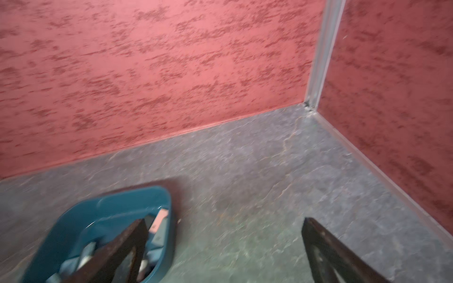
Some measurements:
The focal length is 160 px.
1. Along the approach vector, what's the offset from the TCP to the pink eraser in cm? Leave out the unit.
18.4
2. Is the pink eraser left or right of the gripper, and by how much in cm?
left by 13.8
